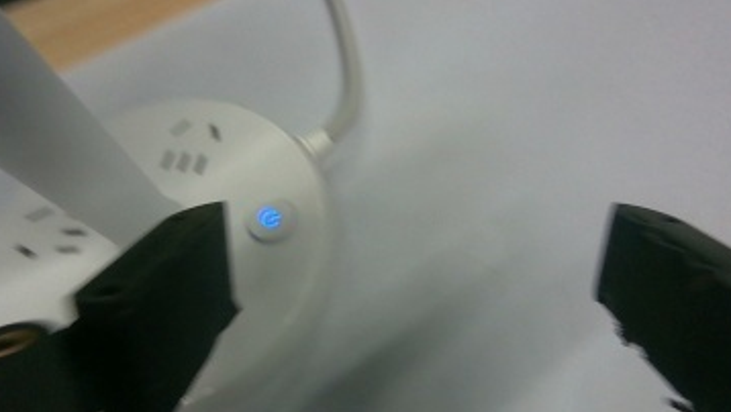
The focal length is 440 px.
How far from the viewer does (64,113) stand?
3.78 inches

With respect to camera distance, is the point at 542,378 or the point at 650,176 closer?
the point at 542,378

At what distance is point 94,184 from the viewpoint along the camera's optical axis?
0.11m

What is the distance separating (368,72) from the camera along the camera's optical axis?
0.707 ft

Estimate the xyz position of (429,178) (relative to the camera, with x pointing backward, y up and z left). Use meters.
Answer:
(-0.187, 0.012, -0.027)

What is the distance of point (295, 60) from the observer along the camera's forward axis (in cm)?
22.1

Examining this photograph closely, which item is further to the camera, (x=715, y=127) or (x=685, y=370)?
(x=715, y=127)

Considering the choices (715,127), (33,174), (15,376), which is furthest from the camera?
(715,127)

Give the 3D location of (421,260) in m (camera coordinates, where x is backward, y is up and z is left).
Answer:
(-0.172, -0.021, -0.022)

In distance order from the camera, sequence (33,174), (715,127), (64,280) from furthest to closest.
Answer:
(715,127), (64,280), (33,174)

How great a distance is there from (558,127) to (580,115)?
0.043 ft

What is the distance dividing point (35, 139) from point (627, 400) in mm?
184

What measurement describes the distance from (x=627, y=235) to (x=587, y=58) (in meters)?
0.16

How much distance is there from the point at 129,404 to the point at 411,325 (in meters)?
0.11

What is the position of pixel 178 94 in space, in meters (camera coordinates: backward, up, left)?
(-0.214, 0.053, 0.089)

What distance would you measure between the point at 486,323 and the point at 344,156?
0.09 metres

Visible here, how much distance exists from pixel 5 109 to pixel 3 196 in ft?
0.46

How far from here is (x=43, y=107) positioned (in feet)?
0.30

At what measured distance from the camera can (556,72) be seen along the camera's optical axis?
0.21 m

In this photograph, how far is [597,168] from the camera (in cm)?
18.6

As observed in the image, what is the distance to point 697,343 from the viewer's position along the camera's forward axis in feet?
0.22

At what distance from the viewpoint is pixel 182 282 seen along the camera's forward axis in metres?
0.08

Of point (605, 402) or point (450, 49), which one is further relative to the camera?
point (450, 49)
